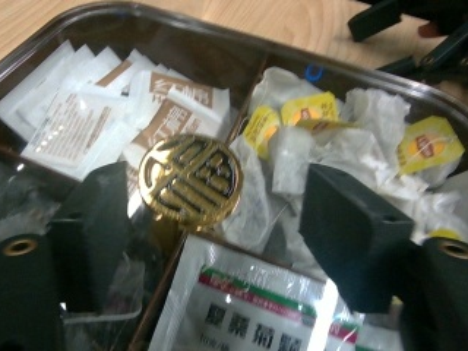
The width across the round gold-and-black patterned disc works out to 31 mm.
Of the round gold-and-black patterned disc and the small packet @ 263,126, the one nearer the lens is the round gold-and-black patterned disc.
